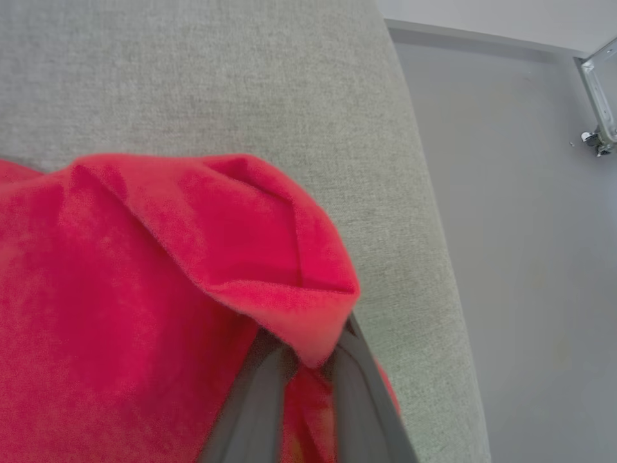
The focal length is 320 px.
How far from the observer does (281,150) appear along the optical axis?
175 millimetres

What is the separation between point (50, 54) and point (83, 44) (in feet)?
0.06

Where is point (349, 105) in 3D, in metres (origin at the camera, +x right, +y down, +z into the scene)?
(0.026, -0.079, 0.198)

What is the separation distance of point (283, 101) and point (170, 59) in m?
0.07

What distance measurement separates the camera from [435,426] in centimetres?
16.0

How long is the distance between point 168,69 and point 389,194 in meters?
0.14

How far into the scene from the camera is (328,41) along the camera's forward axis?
207mm

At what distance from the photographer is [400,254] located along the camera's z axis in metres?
0.18

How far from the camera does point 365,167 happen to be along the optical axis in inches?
7.35

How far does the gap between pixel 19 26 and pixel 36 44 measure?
0.053 ft

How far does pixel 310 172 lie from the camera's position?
176 millimetres

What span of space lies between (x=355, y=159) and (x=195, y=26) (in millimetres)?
126

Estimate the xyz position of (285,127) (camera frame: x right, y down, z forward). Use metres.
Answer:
(-0.013, -0.059, 0.181)

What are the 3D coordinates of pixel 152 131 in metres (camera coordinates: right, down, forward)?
(-0.079, -0.051, 0.159)

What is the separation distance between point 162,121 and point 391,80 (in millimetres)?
146

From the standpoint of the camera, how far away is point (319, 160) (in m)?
0.18

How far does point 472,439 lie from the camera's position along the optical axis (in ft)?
0.54

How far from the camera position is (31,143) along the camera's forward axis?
143mm
